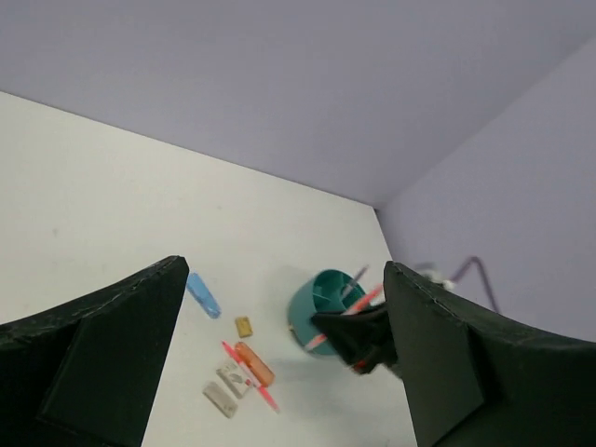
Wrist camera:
Relative to the camera, pixel 349,209 sits at a depth of 103.7 cm.
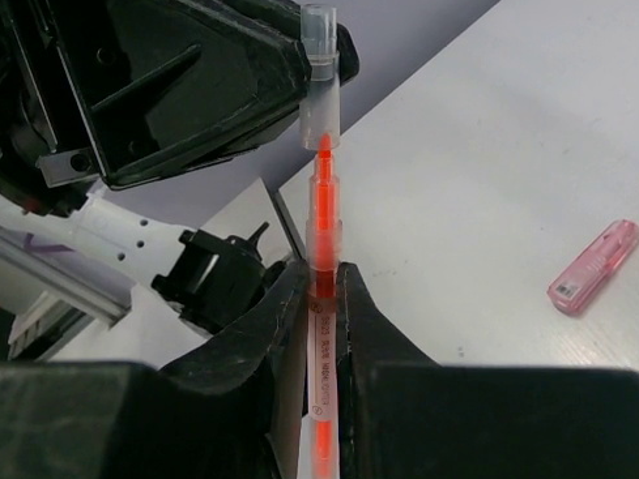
Relative to the camera, pixel 281,448 sits at a depth of 7.4 cm.
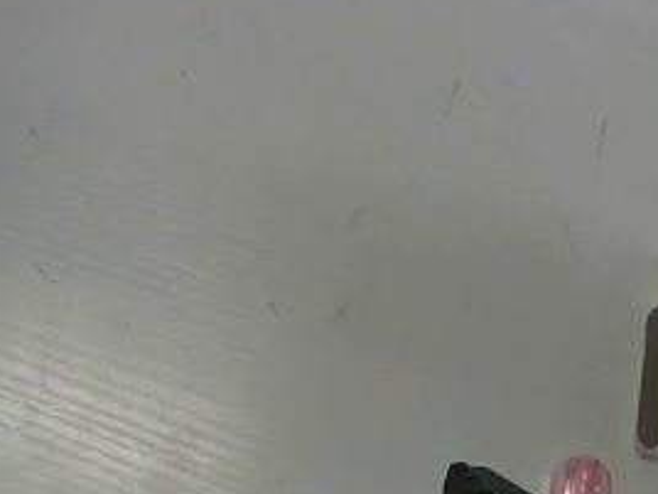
Relative to the camera, pixel 435,160 sits at a depth of 40.4 cm.
